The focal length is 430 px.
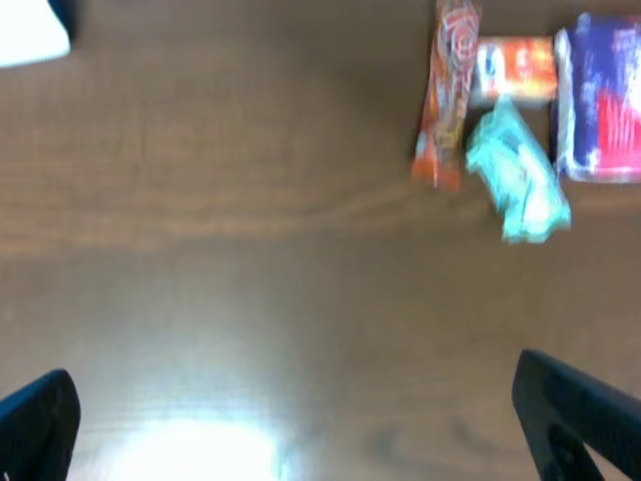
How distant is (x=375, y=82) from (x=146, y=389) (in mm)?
355

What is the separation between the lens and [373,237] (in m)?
0.406

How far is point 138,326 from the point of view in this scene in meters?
0.379

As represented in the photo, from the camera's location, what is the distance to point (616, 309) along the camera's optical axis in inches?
16.67

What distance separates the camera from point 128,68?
0.395 meters

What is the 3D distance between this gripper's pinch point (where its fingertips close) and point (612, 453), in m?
0.059

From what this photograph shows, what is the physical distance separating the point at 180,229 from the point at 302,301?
130mm

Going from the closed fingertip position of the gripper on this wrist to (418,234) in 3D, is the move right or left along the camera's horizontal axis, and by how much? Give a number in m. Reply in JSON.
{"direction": "right", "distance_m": 0.098}

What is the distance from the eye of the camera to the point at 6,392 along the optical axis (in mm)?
363

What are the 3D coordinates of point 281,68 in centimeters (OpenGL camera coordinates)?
(-3.8, 16.4, -41.0)

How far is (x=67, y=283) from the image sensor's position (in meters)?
0.375

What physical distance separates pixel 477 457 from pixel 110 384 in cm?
33.7

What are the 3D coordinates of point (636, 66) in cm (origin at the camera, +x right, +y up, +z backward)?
(26.0, 14.4, -37.9)

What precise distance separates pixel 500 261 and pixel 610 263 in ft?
0.345

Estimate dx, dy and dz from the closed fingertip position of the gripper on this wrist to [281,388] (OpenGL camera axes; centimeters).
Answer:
(-2.8, -9.8, -29.4)

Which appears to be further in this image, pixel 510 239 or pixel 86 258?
pixel 510 239

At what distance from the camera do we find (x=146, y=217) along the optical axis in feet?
1.269

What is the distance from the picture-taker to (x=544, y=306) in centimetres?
41.7

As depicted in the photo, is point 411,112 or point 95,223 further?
point 411,112

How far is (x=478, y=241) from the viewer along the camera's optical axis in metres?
0.416

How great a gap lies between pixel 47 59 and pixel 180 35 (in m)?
0.129

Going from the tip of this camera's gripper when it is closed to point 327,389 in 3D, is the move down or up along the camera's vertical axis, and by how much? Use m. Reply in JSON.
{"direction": "down", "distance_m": 0.100}

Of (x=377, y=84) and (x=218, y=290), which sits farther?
(x=377, y=84)

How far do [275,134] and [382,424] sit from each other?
0.282 meters

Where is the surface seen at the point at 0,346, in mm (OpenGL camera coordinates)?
(-289, -96, -365)
